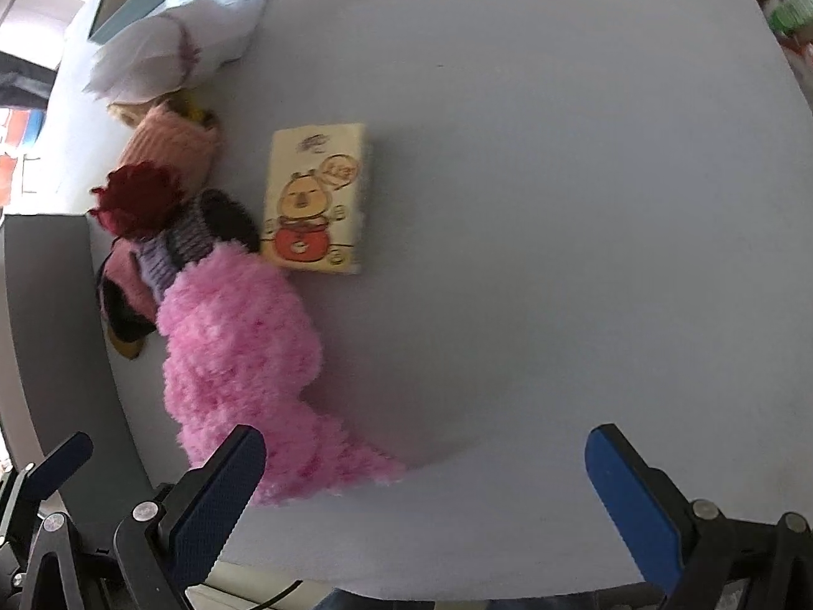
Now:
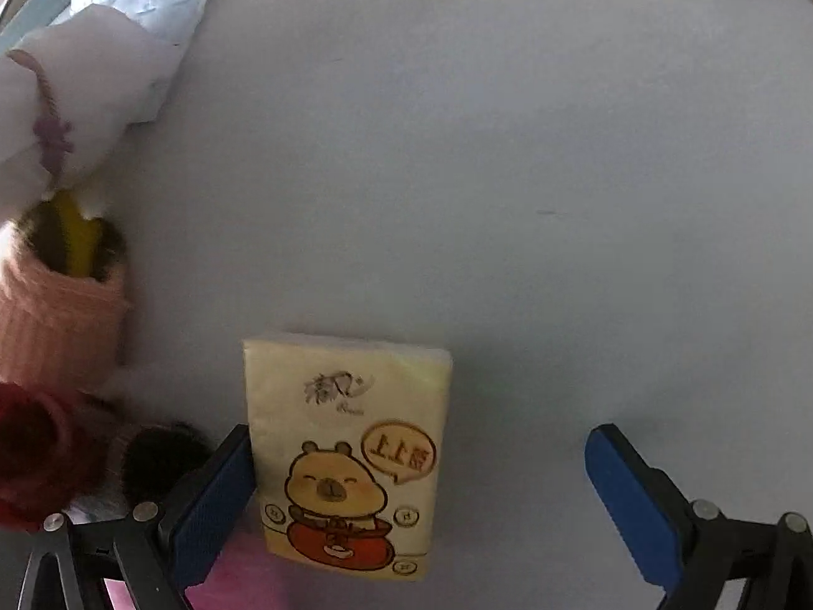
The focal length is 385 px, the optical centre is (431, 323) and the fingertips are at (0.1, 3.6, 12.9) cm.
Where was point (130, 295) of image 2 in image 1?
[219, 141]
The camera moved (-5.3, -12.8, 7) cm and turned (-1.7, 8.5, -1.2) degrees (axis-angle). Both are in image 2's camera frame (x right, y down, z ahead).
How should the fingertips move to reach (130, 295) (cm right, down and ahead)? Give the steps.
In image 1: (219, 141)
Lens distortion: too large to triangulate
Depth by eye ≈ 13.4 cm
Right of the camera ≈ -13.6 cm
Down from the camera ≈ -1.3 cm
From the fingertips = (right, down, depth) − fingertips = (-13.6, -1.3, 13.4) − (0.1, 3.6, 12.9) = (-13.7, -4.9, 0.5) cm
Between the fingers? no
